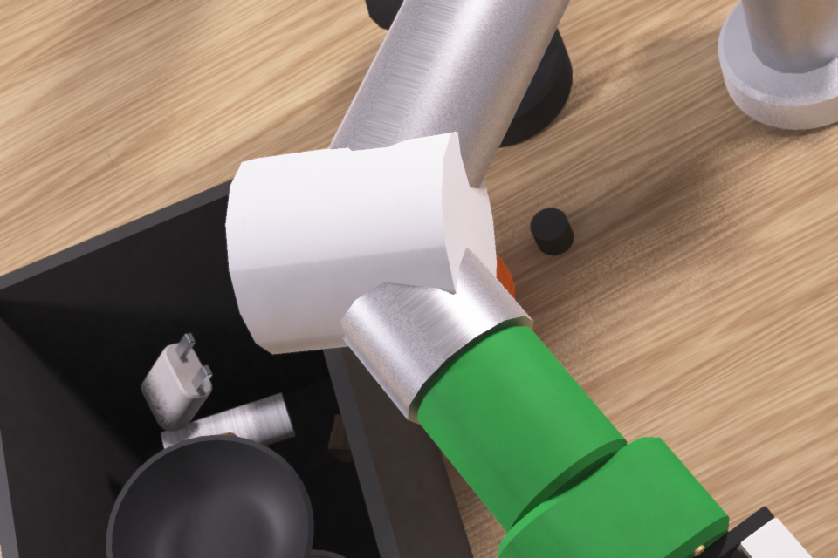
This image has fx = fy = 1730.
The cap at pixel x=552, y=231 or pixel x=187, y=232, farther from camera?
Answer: cap at pixel x=552, y=231
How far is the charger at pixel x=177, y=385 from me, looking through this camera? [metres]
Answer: 0.971
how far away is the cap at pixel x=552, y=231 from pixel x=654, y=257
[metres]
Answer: 0.068
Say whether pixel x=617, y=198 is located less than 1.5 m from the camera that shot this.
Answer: yes
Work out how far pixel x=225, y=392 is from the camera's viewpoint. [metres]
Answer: 1.121
